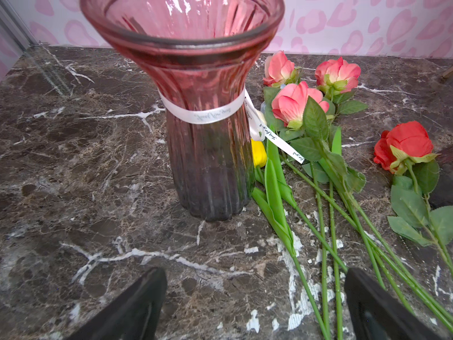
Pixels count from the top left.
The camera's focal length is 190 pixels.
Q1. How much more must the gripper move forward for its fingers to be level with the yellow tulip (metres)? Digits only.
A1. 0.205

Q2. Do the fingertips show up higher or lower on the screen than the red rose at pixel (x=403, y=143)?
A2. lower

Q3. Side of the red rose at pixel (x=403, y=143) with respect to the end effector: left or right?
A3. right

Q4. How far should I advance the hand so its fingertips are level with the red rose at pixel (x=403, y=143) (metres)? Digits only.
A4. 0.223

